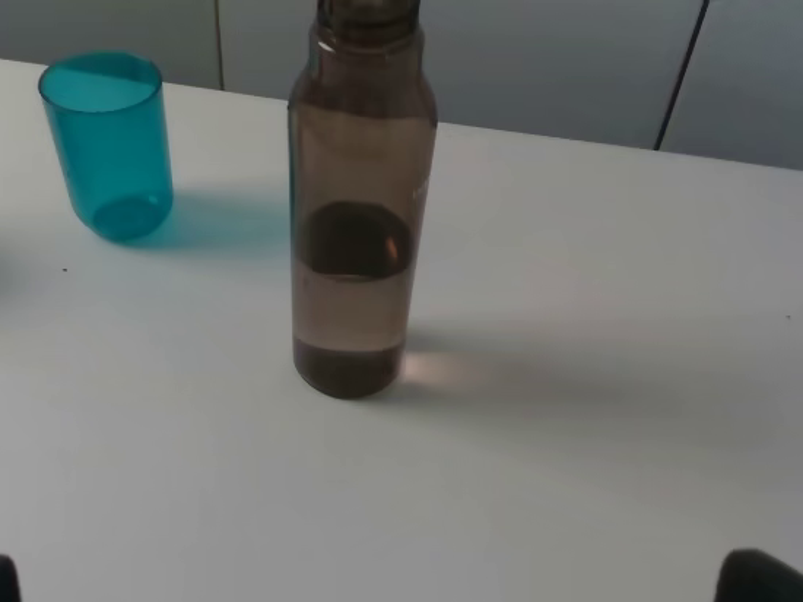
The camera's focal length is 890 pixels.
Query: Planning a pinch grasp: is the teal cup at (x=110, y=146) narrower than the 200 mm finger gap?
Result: Yep
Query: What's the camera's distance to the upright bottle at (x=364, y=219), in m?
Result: 0.398
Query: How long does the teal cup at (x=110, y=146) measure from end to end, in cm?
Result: 11.5
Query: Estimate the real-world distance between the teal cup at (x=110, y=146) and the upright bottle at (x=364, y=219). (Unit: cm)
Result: 20.0
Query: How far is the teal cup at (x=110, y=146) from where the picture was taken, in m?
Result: 0.522
